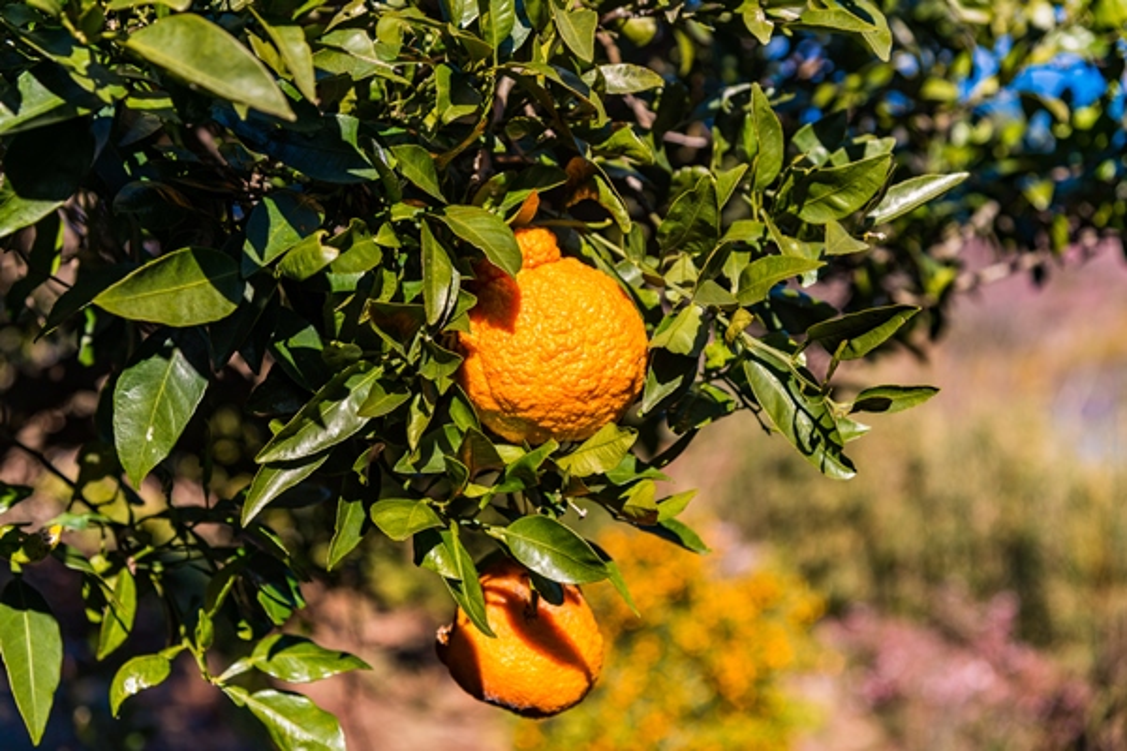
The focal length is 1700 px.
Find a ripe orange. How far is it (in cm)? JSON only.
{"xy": [551, 348], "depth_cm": 78.3}
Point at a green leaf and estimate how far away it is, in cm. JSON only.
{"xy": [209, 61], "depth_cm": 62.6}
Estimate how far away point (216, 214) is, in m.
0.803
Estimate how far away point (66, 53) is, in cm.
67.3
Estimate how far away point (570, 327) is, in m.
0.783
